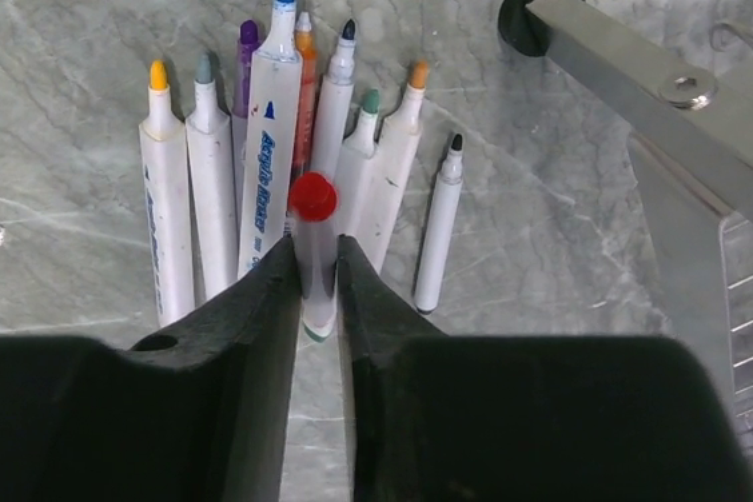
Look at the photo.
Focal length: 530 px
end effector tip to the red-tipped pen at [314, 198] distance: 4.6 centimeters
